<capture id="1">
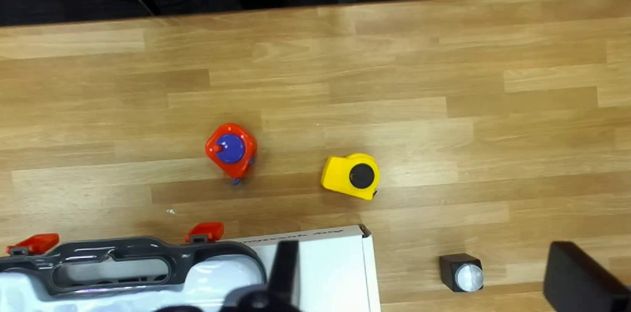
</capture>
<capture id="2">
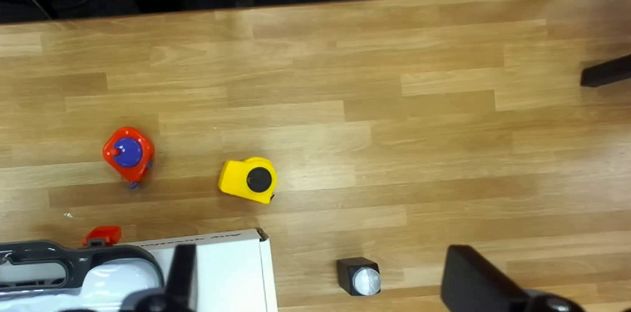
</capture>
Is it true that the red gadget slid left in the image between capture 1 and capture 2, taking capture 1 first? yes
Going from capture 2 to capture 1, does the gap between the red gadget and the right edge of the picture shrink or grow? shrink
